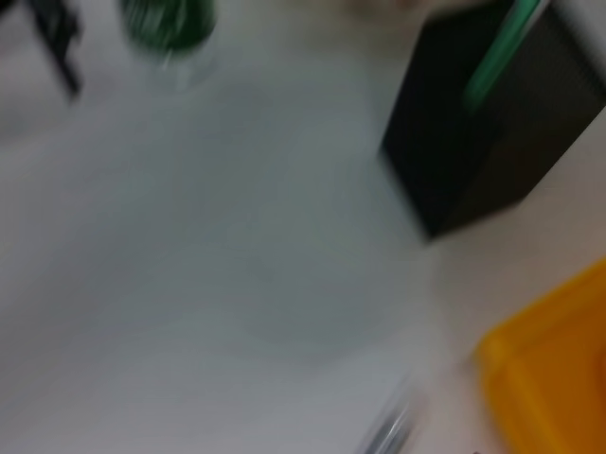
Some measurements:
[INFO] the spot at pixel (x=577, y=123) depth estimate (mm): 291
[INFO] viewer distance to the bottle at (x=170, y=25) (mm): 344
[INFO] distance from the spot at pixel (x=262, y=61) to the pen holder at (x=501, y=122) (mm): 184
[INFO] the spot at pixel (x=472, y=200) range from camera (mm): 326
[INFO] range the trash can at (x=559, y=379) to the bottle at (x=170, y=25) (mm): 303
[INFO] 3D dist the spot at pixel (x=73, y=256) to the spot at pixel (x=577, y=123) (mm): 282
